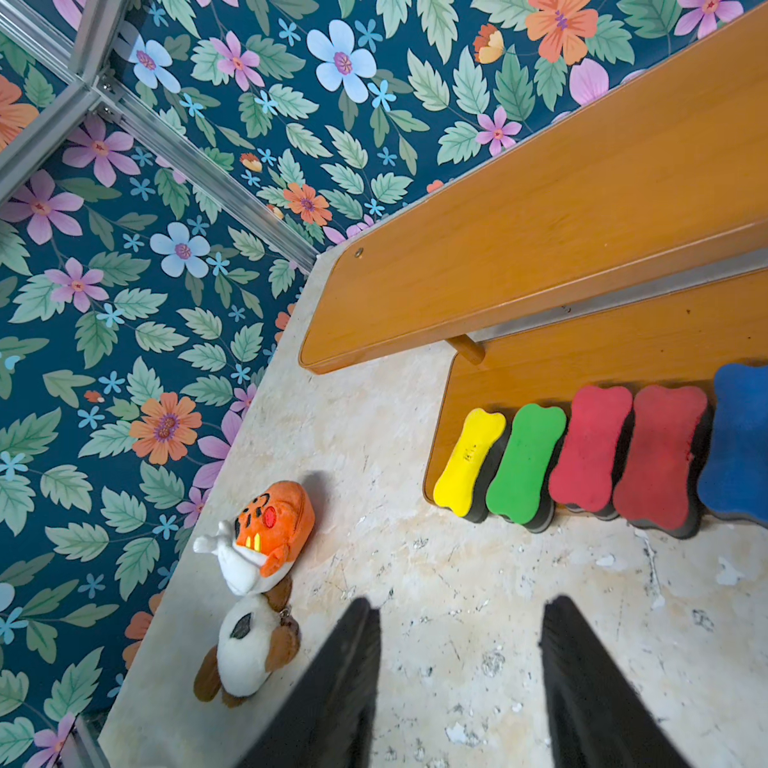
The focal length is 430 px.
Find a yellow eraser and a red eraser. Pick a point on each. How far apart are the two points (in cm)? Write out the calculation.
Yellow eraser: at (485, 425), depth ~ 30.5 cm
Red eraser: at (578, 484), depth ~ 23.8 cm
Offset across the image ~ 5.1 cm
Depth offset = 30.5 - 23.8 = 6.7 cm
Straight-line distance = sqrt(offset across the image**2 + depth offset**2) = sqrt(5.1**2 + 6.7**2) = 8.4 cm
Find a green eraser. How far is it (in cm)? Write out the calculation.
Pixel: (514, 491)
Edges: (511, 521), (553, 407)
Size in the image = sqrt((553 - 511)**2 + (521 - 407)**2) = 121 px
Real size ~ 7.1 cm
Depth = focal length * real size / size in the image = 430 * 7.1 / 121 = 25.2 cm
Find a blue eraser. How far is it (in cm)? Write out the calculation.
Pixel: (745, 486)
Edges: (746, 519), (757, 366)
Size in the image = sqrt((757 - 746)**2 + (519 - 366)**2) = 153 px
Real size ~ 7.0 cm
Depth = focal length * real size / size in the image = 430 * 7.0 / 153 = 19.7 cm
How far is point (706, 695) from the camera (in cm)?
18.8
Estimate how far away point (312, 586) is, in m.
0.389
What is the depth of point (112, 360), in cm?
65.0
